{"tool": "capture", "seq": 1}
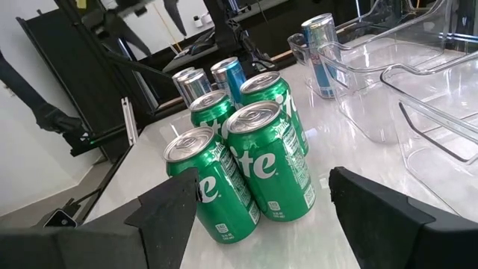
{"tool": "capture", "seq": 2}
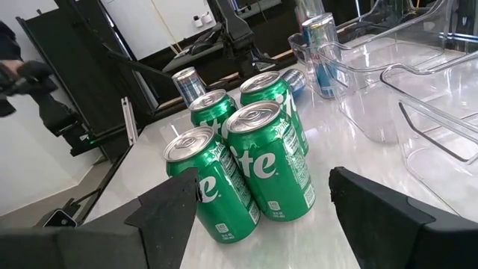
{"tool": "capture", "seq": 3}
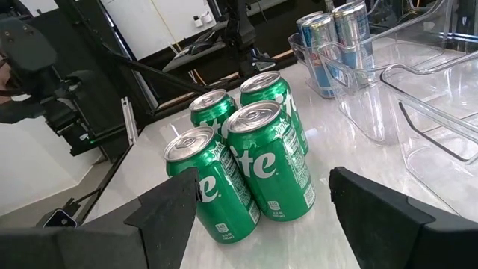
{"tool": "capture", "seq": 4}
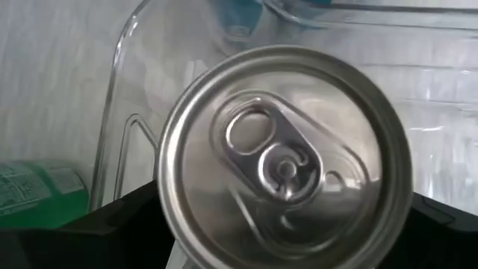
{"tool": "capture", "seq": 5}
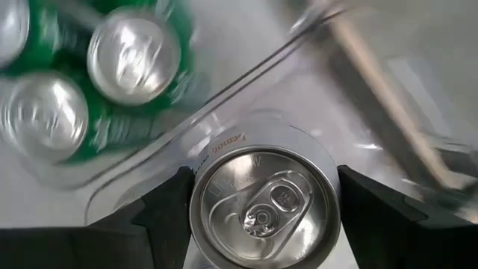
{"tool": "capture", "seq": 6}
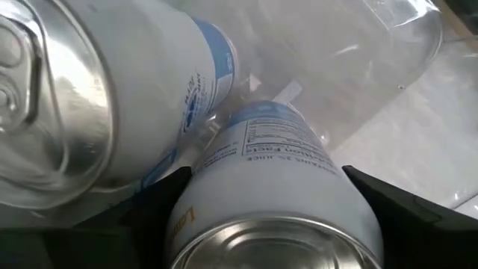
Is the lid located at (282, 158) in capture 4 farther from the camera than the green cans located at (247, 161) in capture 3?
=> No
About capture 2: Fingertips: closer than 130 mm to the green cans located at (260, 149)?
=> Yes
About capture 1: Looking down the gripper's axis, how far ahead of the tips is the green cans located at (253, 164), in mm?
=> 100
